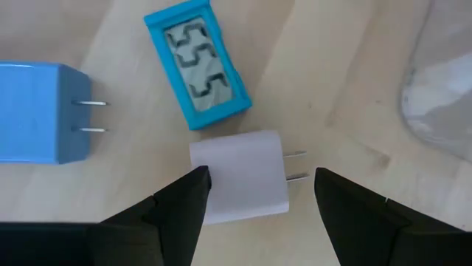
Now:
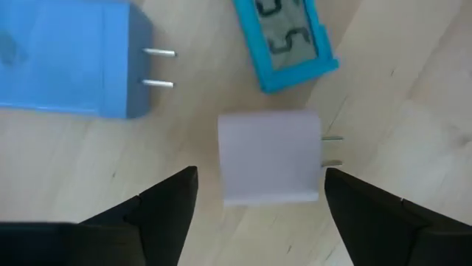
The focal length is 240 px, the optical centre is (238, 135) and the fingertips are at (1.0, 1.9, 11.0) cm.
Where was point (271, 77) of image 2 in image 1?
[194, 117]
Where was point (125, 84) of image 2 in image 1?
[55, 131]
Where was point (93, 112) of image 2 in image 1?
[27, 159]
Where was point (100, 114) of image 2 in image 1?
[35, 161]
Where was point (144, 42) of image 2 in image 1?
[79, 96]
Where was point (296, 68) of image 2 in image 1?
[216, 108]
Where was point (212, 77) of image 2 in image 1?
[148, 122]
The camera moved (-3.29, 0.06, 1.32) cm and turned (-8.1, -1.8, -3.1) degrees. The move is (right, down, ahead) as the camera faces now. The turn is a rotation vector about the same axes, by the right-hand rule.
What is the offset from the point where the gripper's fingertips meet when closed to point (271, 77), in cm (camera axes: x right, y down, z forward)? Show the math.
Match in image 1: (194, 117)
Lens distortion: small
With the camera's turn undone = (194, 117) rotated by (8.1, 1.8, 3.1) degrees = (203, 80)
Disparity in x = 203 - 271 = -68 px
Pixels from centre = 203 - 238 = -35 px
Depth = (focal length * move right - pixels from centre * move ahead) / disparity = (240 * (-3.29) - (-35) * 1.32) / (-68) = (-789.6 - (-46.2)) / (-68) = -743.4 / (-68) = 10.9 cm
Right of the camera = (x - centre x) * depth / focal length = (271 - 238) * 10.9 / 240 = 1.5 cm
Down from the camera = (y - centre y) * depth / focal length = (77 - 135) * 10.9 / 240 = -2.6 cm
From the fingertips = (right, down, depth) - fingertips = (1.5, -2.6, 10.9) - (1.0, 1.9, 11.0) = (0.5, -4.5, -0.1) cm
Between the fingers? no
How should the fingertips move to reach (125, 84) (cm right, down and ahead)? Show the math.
Match in image 1: (55, 131)
Lens distortion: small
With the camera's turn undone = (55, 131) rotated by (8.1, 1.8, 3.1) degrees = (65, 88)
Disparity in x = 65 - 125 = -60 px
Pixels from centre = 65 - 238 = -173 px
Depth = (focal length * move right - pixels from centre * move ahead) / disparity = (240 * (-3.29) - (-173) * 1.32) / (-60) = (-789.6 - (-228.36)) / (-60) = -561.24 / (-60) = 9.4 cm
Right of the camera = (x - centre x) * depth / focal length = (125 - 238) * 9.4 / 240 = -4.4 cm
Down from the camera = (y - centre y) * depth / focal length = (84 - 135) * 9.4 / 240 = -2.0 cm
From the fingertips = (right, down, depth) - fingertips = (-4.4, -2.0, 9.4) - (1.0, 1.9, 11.0) = (-5.4, -3.9, -1.6) cm
Between the fingers? no
